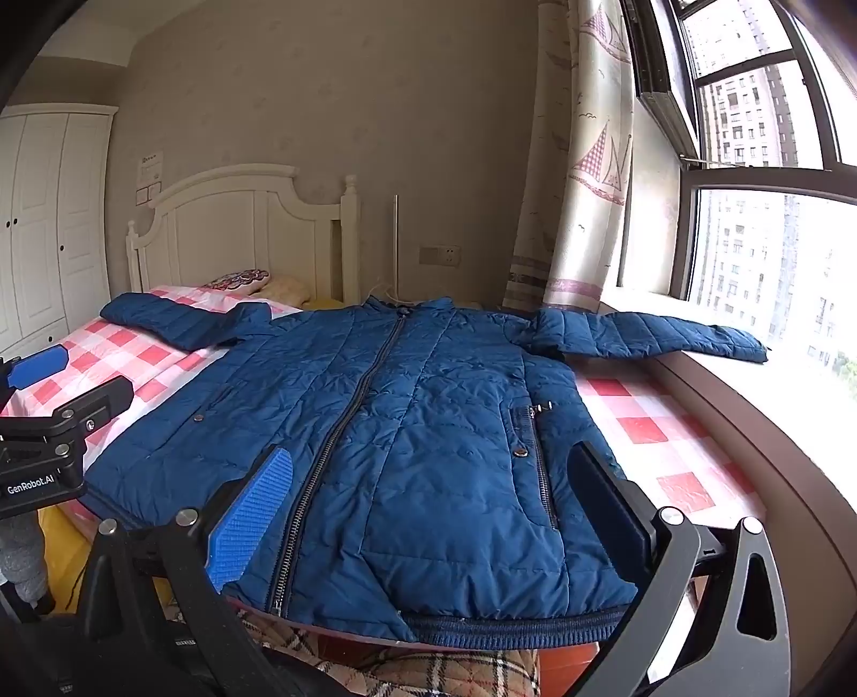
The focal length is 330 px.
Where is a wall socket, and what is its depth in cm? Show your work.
Position in the image: (444, 255)
Opposite edges: (419, 256), (460, 256)
Size in pixels = 460 - 419 = 41 px
Physical size ≈ 18.0 cm
Depth = focal length * physical size / size in pixels = 330 * 18.0 / 41 = 144.9 cm
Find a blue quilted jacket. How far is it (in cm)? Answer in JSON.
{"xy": [429, 516], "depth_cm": 19.8}
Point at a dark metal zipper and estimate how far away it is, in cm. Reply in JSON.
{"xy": [290, 540], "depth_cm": 17.8}
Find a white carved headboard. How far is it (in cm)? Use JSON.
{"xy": [221, 221], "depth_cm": 128.8}
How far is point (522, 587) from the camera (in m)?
0.155
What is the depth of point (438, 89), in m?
1.087
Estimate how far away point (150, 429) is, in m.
0.262
